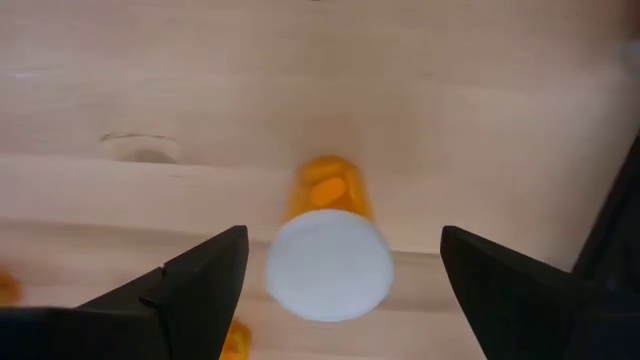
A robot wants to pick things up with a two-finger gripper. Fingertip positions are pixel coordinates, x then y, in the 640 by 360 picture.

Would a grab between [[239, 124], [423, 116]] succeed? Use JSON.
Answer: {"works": false, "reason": "misses"}

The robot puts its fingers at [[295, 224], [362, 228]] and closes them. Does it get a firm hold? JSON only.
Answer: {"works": false, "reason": "too_narrow"}

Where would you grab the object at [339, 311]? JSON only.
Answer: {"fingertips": [[249, 225], [410, 227]]}

